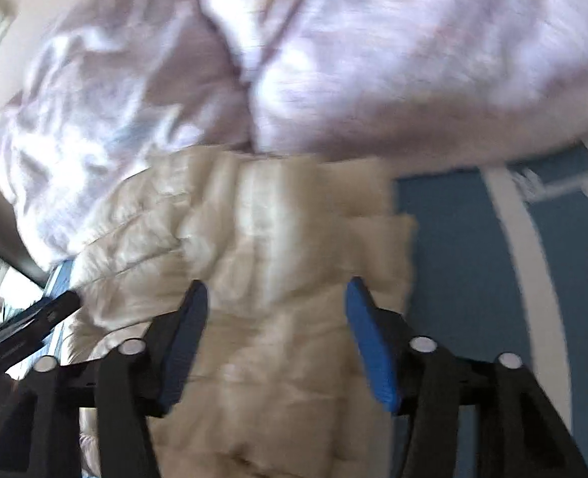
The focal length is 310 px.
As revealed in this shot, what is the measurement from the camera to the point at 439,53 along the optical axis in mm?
202

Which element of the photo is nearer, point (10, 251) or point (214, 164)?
point (214, 164)

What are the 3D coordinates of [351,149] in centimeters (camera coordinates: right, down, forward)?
(5.5, -8.3, 28.3)

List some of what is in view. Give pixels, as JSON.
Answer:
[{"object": "blue cover", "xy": [556, 283]}]

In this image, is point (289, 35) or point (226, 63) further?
point (226, 63)

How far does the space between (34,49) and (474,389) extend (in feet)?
1.80

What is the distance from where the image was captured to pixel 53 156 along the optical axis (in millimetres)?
375

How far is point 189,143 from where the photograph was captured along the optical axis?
34.1 centimetres

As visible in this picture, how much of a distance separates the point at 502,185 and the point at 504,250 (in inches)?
2.50

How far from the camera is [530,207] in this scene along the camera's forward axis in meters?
0.20

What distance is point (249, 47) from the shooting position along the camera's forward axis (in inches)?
10.22

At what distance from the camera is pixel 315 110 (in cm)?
27.8

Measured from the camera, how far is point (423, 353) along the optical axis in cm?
7.2

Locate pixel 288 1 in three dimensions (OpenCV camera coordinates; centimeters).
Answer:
(-0.2, -19.8, 20.8)

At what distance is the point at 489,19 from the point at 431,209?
0.17m

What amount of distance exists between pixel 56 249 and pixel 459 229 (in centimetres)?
65.9

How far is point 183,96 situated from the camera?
1.060 feet

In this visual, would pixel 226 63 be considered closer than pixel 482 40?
No
